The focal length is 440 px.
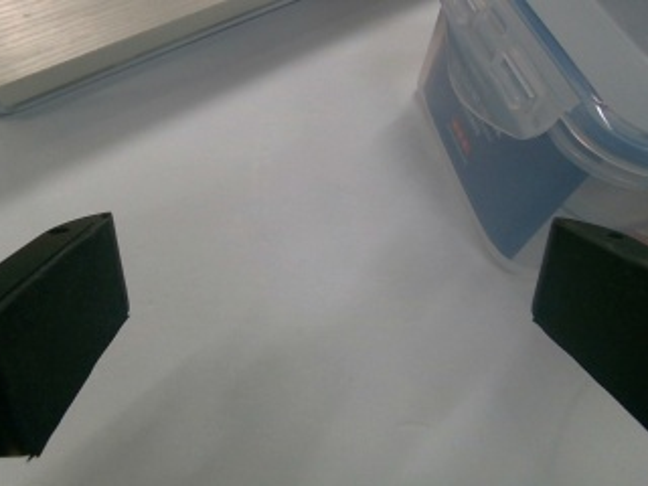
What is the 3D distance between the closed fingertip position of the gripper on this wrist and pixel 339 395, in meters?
0.046

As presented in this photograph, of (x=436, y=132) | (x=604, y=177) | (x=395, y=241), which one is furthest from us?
(x=436, y=132)

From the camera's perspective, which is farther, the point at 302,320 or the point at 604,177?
the point at 302,320

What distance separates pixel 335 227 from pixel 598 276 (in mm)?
93

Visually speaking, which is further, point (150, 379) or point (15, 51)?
point (15, 51)

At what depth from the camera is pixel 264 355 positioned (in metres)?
0.133

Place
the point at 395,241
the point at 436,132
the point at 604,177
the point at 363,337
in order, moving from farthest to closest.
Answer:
the point at 436,132
the point at 395,241
the point at 363,337
the point at 604,177

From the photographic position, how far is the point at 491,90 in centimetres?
13.9

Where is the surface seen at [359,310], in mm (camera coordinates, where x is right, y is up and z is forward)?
(11, -22, 145)

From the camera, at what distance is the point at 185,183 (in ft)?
0.542

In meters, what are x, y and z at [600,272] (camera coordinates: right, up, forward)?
(0.050, -0.005, 0.082)

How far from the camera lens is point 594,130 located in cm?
11.0

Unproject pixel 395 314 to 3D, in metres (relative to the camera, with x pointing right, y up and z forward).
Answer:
(0.023, -0.024, 0.146)

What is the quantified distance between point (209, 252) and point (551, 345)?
0.118 metres

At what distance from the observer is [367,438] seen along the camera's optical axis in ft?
0.404

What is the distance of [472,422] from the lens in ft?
0.426

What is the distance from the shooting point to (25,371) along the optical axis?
61 mm

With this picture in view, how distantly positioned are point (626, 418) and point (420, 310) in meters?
0.068

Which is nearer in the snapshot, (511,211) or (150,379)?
(150,379)

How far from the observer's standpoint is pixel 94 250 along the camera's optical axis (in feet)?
0.262

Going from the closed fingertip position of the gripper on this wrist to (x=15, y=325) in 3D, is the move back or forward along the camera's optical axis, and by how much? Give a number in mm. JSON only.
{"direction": "back", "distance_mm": 52}

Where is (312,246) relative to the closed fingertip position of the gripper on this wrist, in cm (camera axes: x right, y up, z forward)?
(-0.8, 0.1, 4.5)

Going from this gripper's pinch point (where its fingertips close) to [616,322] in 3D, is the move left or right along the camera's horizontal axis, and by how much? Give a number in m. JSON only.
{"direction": "right", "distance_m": 0.047}

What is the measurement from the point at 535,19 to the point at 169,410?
0.495ft

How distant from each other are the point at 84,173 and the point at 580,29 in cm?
17.1

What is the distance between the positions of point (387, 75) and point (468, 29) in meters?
0.070

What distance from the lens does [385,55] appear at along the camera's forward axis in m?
0.227
